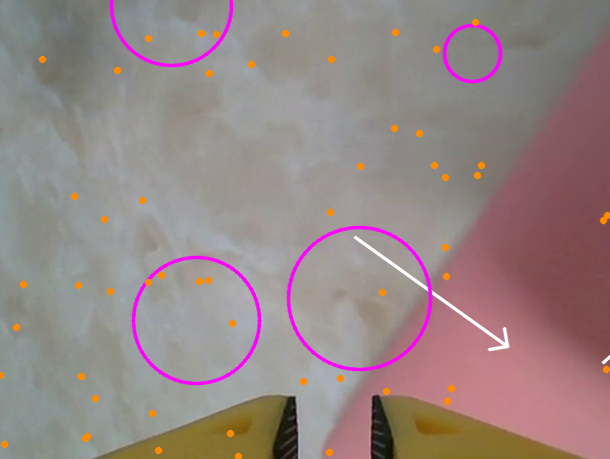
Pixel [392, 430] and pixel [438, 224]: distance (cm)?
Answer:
7
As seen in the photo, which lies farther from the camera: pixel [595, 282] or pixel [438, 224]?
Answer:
pixel [438, 224]
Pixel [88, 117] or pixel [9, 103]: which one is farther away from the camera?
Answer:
pixel [9, 103]
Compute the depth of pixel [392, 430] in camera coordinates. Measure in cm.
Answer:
8
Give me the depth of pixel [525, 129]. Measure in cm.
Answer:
12
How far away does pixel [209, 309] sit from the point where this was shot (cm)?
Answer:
20
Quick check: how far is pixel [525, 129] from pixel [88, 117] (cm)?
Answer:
17
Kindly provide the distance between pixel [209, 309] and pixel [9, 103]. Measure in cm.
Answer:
15
